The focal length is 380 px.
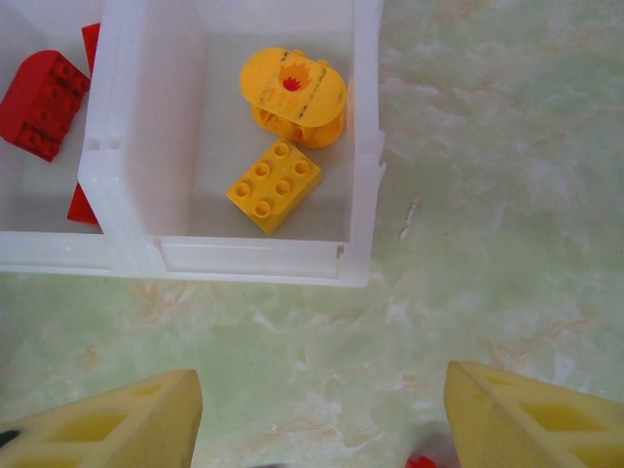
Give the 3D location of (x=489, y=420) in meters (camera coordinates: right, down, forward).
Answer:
(0.033, 0.035, 0.070)

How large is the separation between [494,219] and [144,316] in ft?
0.723

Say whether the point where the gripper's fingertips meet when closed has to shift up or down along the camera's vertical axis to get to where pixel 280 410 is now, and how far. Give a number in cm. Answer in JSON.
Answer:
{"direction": "down", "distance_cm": 6.4}

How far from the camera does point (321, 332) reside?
222 millimetres

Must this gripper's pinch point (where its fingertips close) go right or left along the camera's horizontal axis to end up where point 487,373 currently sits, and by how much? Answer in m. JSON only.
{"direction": "right", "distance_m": 0.036}

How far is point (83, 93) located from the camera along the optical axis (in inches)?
10.10

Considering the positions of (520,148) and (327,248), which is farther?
(520,148)

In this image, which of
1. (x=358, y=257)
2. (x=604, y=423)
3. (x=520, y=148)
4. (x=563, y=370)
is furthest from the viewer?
(x=520, y=148)

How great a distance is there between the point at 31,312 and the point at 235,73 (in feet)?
0.665

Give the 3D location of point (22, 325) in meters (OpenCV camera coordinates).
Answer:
(-0.185, 0.057, 0.237)

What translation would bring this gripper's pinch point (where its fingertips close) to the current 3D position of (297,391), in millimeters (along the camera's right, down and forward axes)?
(-11, 54, 124)

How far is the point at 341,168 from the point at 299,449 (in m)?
0.166

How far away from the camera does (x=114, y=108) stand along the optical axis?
17.0 cm

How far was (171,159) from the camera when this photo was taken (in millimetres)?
209

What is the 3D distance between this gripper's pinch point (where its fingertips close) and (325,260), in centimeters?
9.9

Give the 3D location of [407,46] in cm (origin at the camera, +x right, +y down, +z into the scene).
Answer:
(6.1, -12.6, 25.1)

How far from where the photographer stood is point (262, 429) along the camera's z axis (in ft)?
0.706

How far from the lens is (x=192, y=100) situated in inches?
9.26

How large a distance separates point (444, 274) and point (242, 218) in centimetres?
12.6

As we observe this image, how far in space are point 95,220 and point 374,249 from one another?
0.541 ft

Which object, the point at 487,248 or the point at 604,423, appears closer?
the point at 604,423

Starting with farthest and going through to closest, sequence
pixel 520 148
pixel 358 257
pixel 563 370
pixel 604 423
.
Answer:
pixel 520 148, pixel 563 370, pixel 358 257, pixel 604 423

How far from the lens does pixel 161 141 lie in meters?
0.197

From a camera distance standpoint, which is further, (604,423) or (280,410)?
(280,410)

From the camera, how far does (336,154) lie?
0.239 m

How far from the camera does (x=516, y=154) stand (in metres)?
0.232

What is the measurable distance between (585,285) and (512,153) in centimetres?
8.7
